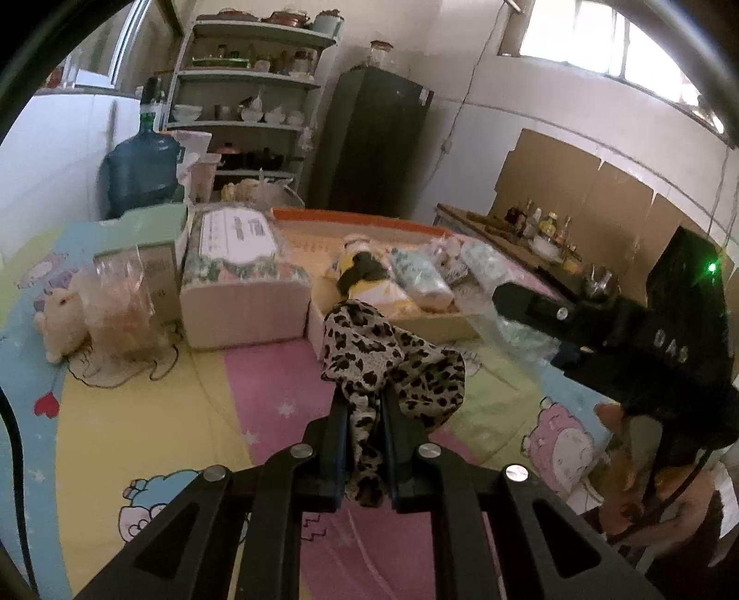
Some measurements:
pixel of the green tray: no green tray in this image
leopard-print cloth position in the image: (393, 364)
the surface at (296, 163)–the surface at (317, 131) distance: 13.4 in
